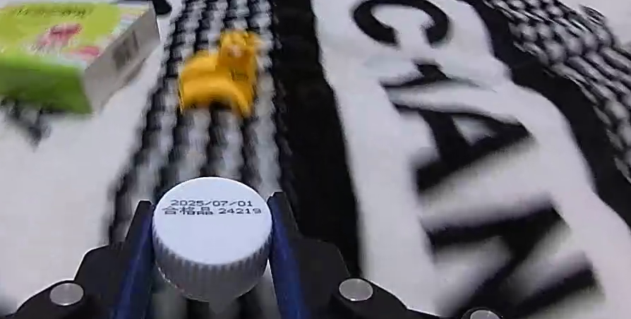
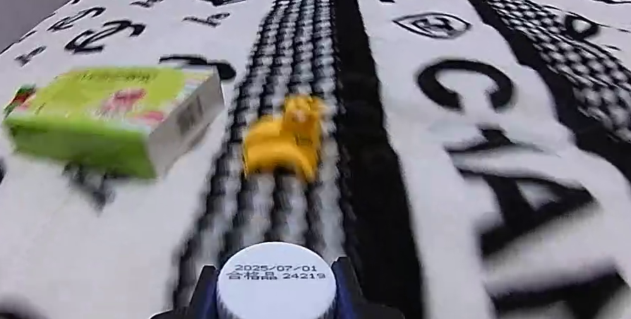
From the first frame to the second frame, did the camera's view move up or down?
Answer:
up
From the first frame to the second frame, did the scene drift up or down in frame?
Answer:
down
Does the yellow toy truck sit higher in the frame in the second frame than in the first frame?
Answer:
no
